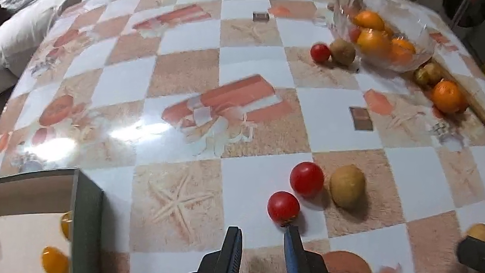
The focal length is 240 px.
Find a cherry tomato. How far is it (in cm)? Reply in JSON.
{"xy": [283, 208], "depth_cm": 14.0}
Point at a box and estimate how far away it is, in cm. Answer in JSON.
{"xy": [86, 217], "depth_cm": 12.1}
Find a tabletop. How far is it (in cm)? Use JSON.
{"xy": [191, 69], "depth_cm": 20.2}
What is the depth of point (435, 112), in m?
0.210
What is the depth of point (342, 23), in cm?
21.1
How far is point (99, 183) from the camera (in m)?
0.151
